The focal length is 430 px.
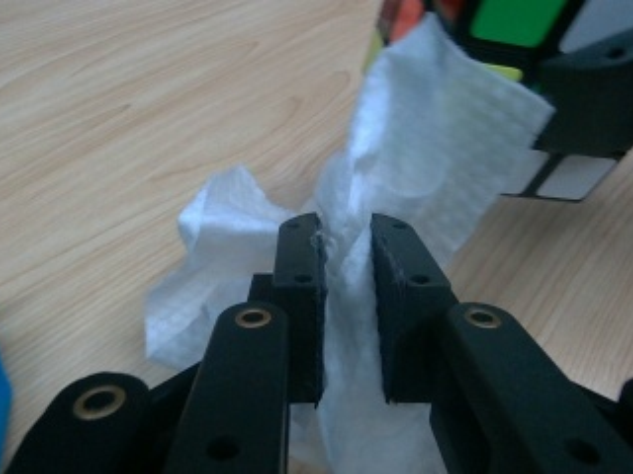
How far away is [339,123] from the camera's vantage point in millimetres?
238

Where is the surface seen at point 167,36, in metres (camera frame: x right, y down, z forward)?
(-0.099, -0.133, 0.281)

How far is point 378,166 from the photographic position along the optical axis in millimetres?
99

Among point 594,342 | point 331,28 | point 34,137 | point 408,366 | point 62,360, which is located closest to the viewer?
point 408,366

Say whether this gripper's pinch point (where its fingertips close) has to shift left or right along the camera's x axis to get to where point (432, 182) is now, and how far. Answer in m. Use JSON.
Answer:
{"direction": "right", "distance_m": 0.021}

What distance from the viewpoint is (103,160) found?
8.17 inches

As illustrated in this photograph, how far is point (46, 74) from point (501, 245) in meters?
0.267

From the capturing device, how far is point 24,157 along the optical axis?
0.673 ft

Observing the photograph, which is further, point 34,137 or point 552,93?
point 34,137

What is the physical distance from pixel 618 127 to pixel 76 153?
0.218m

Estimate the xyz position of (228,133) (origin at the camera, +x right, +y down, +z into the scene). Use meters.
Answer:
(-0.047, -0.055, 0.226)

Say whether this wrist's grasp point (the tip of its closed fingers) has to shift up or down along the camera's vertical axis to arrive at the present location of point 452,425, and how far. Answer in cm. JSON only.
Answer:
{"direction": "down", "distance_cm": 2.2}

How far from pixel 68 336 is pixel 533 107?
0.531ft

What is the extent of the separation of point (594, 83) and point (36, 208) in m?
0.206

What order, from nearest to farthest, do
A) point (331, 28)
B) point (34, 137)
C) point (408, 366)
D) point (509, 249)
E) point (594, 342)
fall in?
point (408, 366)
point (594, 342)
point (509, 249)
point (34, 137)
point (331, 28)

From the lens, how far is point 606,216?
21.0 cm

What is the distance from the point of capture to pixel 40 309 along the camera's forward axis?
158 millimetres

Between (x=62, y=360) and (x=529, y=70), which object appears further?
(x=62, y=360)

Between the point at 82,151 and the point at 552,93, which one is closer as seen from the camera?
the point at 552,93

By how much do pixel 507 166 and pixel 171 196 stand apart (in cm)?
14.7

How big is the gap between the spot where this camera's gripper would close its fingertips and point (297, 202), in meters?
0.091

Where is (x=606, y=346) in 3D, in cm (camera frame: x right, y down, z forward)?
(11.1, 4.2, 16.8)

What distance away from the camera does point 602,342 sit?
0.553 feet

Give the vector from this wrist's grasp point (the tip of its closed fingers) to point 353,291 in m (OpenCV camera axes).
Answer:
(0.002, 0.004, -0.024)

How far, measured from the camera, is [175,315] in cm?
13.2

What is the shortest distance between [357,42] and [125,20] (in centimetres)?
16.0

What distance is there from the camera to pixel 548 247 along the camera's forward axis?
0.196 metres
